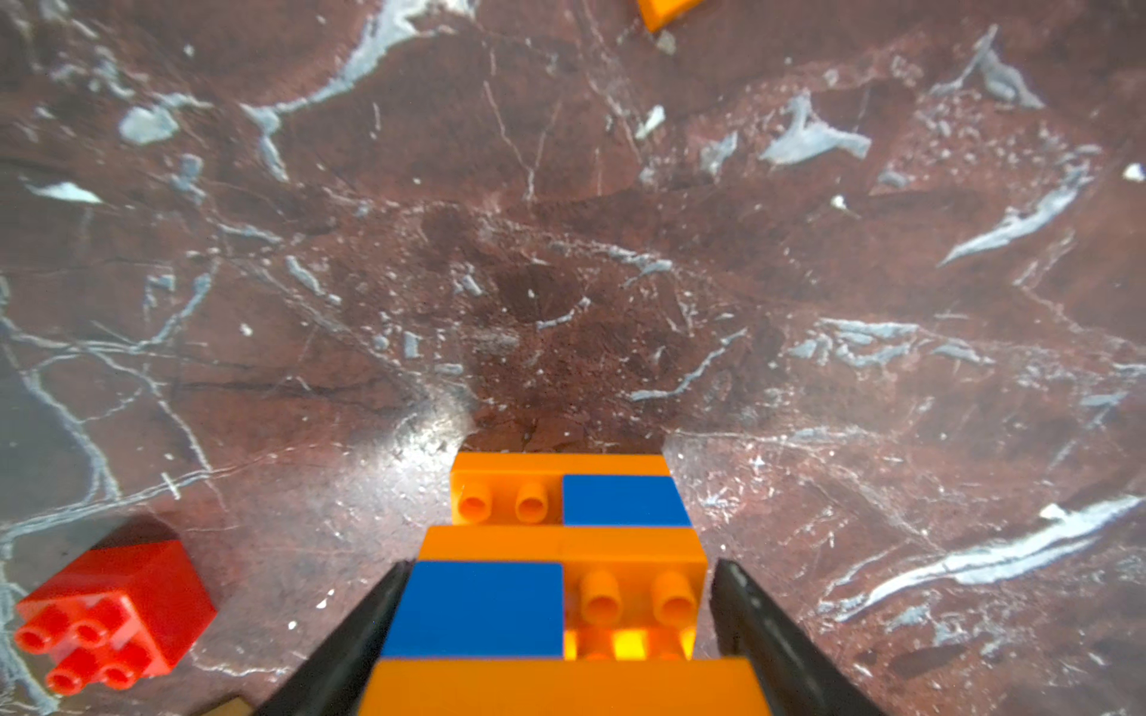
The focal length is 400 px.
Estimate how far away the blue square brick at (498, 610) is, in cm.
7.5
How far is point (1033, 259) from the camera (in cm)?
10.8
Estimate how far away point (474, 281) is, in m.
0.107
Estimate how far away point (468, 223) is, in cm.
10.2
